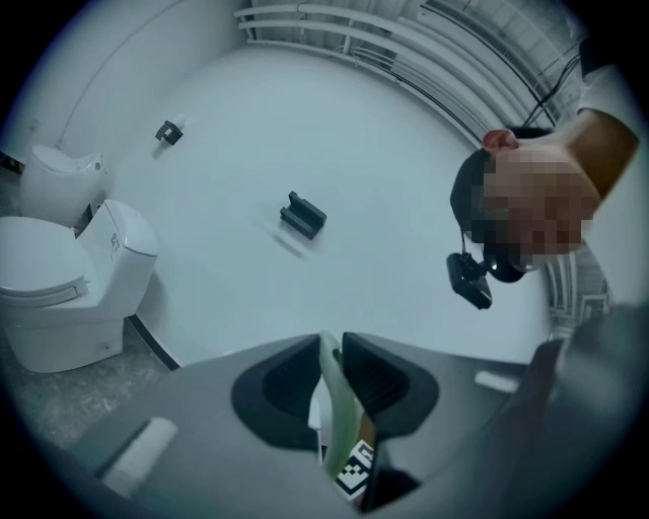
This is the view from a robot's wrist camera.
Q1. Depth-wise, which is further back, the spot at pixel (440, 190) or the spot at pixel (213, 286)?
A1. spot at pixel (440, 190)

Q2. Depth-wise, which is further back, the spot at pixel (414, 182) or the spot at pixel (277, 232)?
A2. spot at pixel (414, 182)

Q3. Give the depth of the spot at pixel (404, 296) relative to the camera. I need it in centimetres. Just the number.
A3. 65.8

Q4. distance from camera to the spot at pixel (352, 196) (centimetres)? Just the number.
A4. 67.4

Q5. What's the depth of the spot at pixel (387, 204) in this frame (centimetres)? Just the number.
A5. 69.1

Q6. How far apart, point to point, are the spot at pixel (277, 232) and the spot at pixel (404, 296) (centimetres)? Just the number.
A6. 63.9

